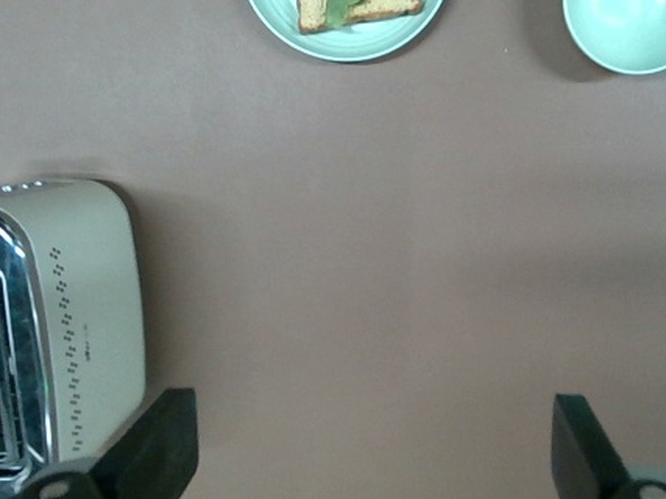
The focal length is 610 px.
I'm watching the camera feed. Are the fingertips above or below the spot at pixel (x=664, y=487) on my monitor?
above
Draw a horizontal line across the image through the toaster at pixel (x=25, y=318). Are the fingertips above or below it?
below
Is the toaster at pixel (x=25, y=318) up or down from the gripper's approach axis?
down
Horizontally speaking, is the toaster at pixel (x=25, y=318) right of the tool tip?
no
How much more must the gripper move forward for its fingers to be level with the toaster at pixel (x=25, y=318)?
26.7 cm
